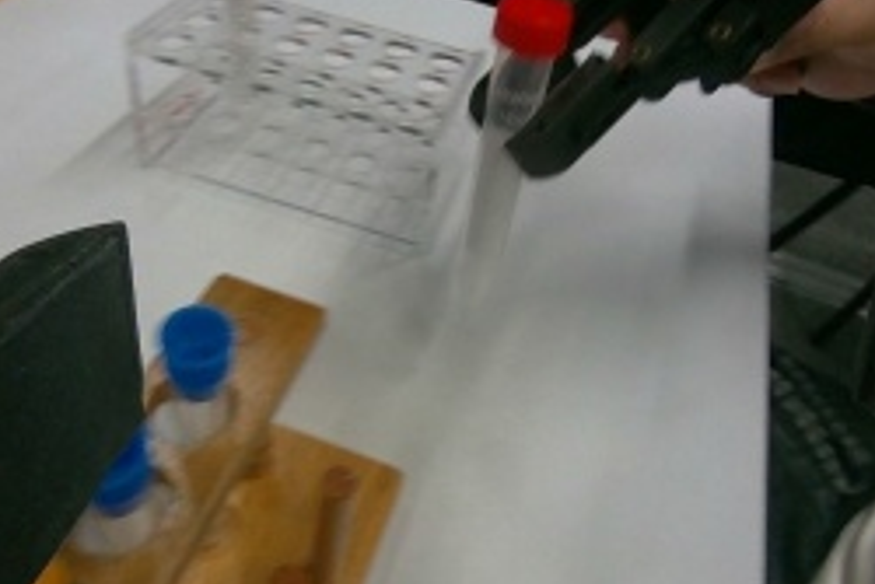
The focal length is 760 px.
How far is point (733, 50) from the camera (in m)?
0.21
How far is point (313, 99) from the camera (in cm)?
33.9
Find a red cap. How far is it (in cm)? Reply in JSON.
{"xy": [533, 19], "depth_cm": 20.4}
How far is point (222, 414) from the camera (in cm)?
18.4
